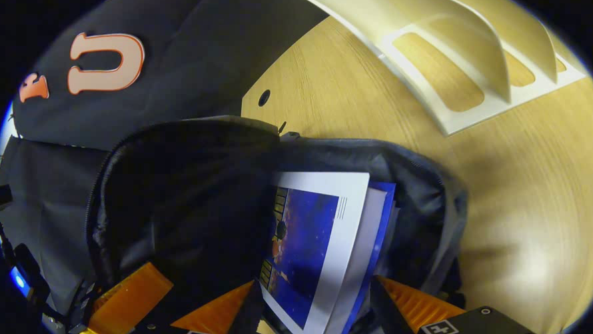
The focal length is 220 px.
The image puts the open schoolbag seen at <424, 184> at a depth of 0.170 m.
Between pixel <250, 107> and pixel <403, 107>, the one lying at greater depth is pixel <250, 107>.
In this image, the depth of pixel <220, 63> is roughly 0.517 m.
